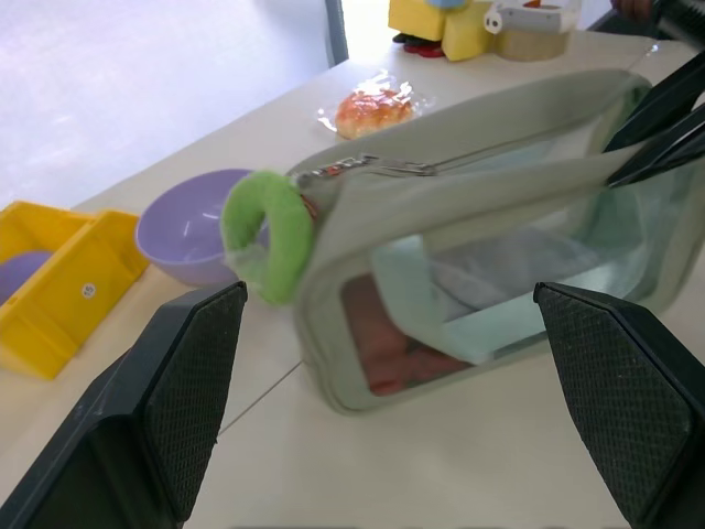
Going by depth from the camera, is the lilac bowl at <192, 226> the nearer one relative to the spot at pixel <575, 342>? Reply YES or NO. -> NO.
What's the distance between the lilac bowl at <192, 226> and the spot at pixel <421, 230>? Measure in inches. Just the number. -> 11.9
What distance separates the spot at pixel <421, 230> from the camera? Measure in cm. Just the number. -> 19.6
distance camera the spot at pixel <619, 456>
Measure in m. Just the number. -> 0.071
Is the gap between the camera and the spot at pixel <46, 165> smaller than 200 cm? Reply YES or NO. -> YES.
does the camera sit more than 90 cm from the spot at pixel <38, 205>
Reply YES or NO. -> NO.
